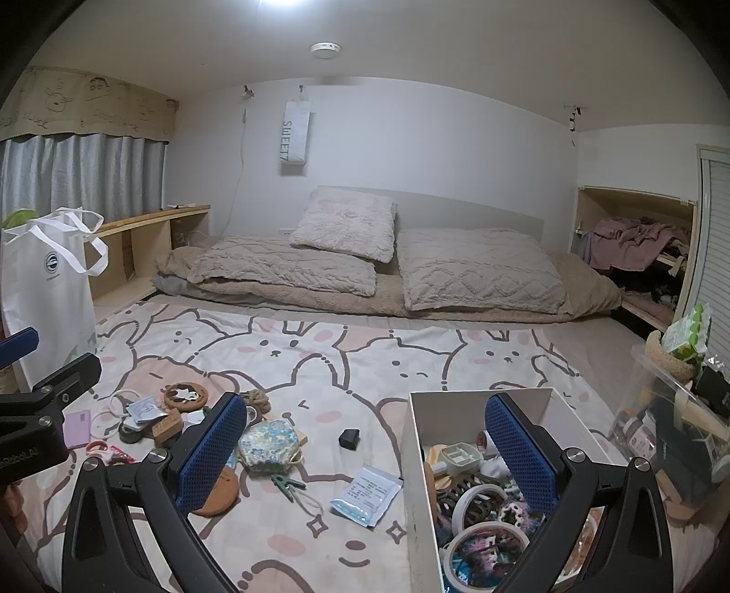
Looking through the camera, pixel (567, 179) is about 1129 millimeters away.
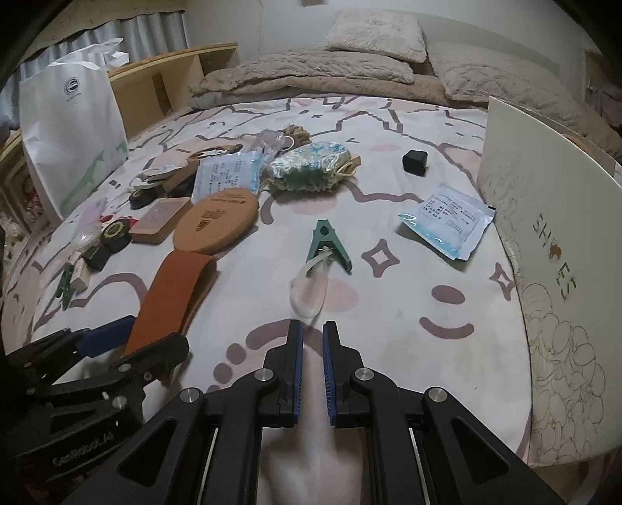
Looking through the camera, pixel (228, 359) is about 130 millimeters away.
